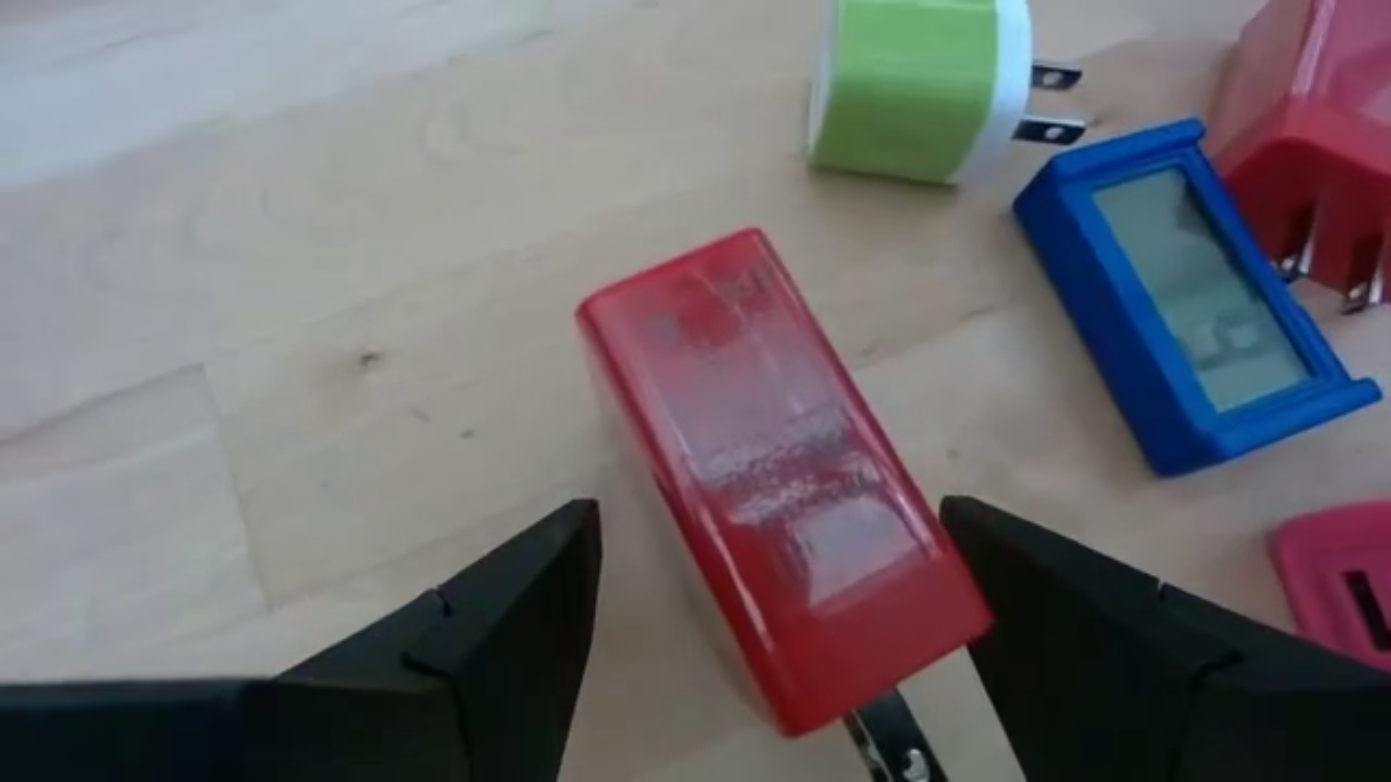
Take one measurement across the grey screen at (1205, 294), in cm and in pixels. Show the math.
Real size ≈ 4.6 cm
Endpoints: (1137, 178), (1264, 395)
Size in pixels = sqrt((1264 - 1137)^2 + (395 - 178)^2) = 251 px
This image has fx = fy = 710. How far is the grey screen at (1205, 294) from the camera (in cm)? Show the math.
Depth = focal length * real size / size in pixels = 710 * 4.6 / 251 = 13.0 cm
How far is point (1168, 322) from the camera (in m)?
0.127
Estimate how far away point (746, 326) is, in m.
0.088
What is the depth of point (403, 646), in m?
0.063
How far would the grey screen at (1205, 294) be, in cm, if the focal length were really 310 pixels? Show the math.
Depth = focal length * real size / size in pixels = 310 * 4.6 / 251 = 5.7 cm
